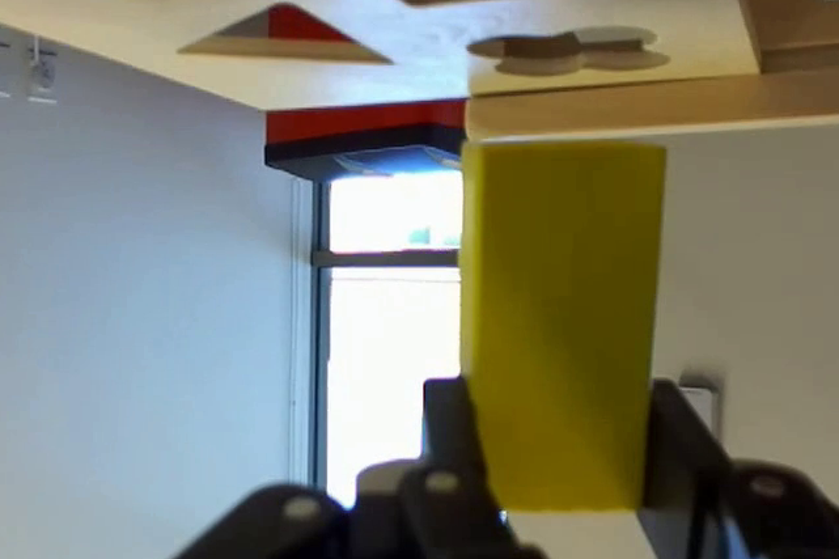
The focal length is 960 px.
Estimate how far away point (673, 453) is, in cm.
14.3
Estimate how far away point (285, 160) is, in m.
2.241
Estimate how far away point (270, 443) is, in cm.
269.6
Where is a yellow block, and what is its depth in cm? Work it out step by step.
Pixel: (564, 309)
Edges: (547, 514), (566, 142)
Apparent span = sqrt((566 - 547)^2 + (514 - 142)^2) = 372 px
True span ≈ 6.1 cm
Distance = focal length * true span / apparent span = 960 * 6.1 / 372 = 15.7 cm
